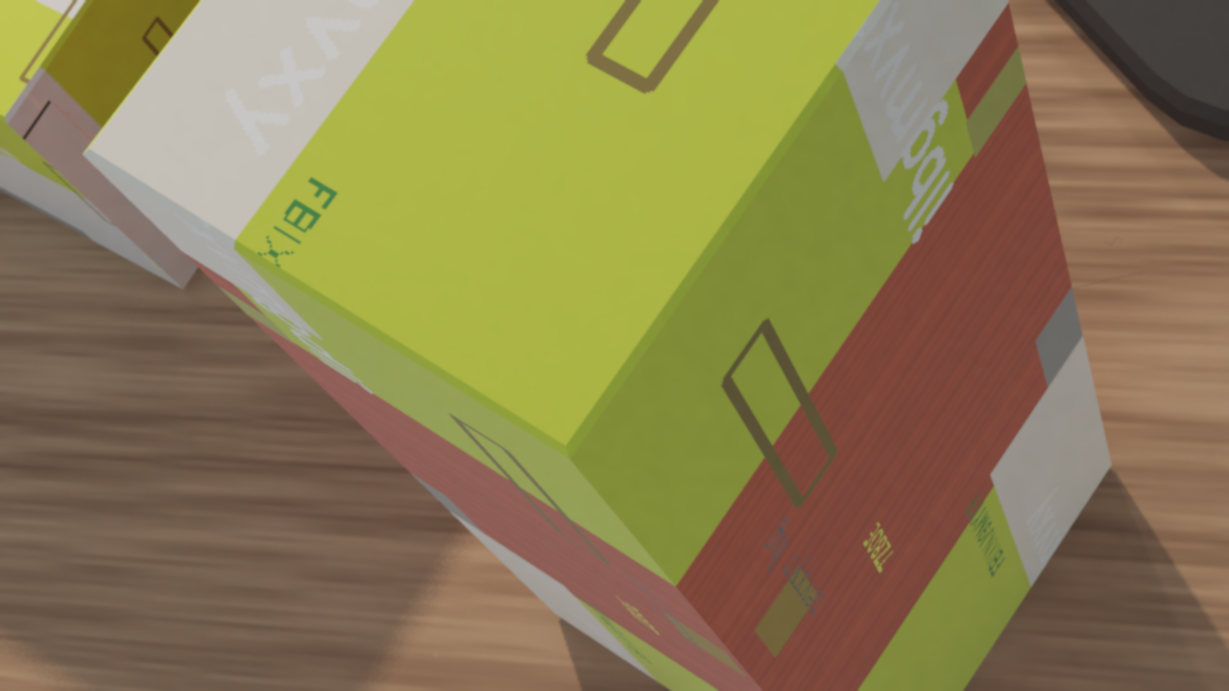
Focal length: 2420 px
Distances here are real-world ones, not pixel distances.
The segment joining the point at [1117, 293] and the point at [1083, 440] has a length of 4.4 centimetres.
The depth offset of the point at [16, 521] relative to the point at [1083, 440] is 7.4 centimetres.
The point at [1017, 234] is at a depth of 30.7 centimetres.
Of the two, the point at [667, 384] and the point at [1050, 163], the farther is the point at [1050, 163].
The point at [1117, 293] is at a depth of 41.8 centimetres.
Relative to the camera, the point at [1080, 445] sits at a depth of 38.4 centimetres.
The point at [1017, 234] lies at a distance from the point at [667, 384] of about 8.2 centimetres.
